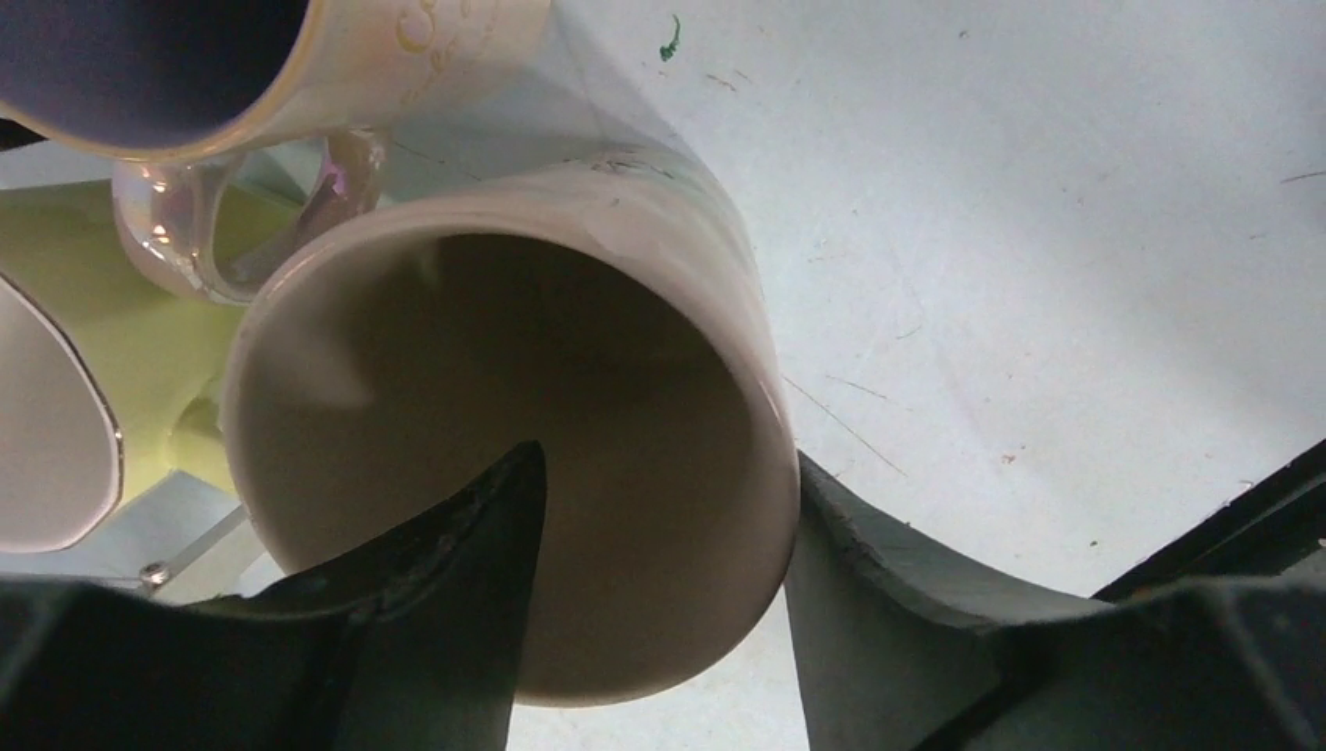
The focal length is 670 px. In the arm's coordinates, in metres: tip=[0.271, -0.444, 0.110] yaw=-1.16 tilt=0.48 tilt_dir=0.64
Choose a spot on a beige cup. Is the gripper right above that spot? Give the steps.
Beige cup: pixel (523, 309)
Spot straight below the gripper: (689, 336)
Gap right in the picture ≈ -0.049 m
Gap up in the picture ≈ 0.014 m
Picture right, in the arm's axes = (cos(yaw), sin(yaw)) = (cos(-1.16), sin(-1.16)) = (0.399, -0.917)
Picture up, in the arm's axes = (-sin(yaw), cos(yaw)) = (0.917, 0.399)
Move = gap right × picture right + gap up × picture up = -0.049 × (0.399, -0.917) + 0.014 × (0.917, 0.399) = (-0.007, 0.051) m
Goal = tip + move = (0.271, -0.444) + (-0.007, 0.051) = (0.264, -0.393) m
Length of the move = √((-0.007)² + 0.051²) = 0.051 m
Lined up (within 0.02 m)? 0.051 ≥ 0.02, so no
